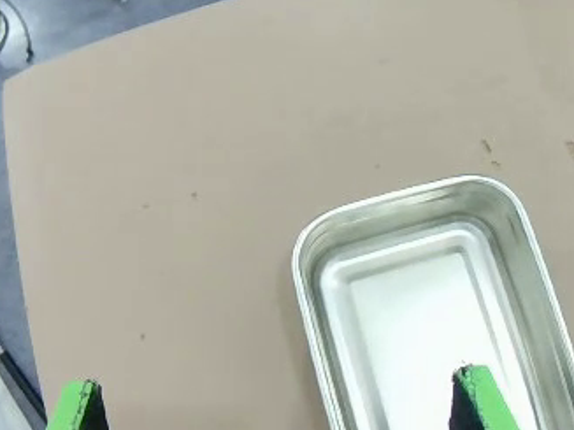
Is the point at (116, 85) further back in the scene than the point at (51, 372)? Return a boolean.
True
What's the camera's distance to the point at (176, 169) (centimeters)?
The camera is 41 centimeters from the point at (176, 169).
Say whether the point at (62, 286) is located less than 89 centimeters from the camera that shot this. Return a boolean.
True
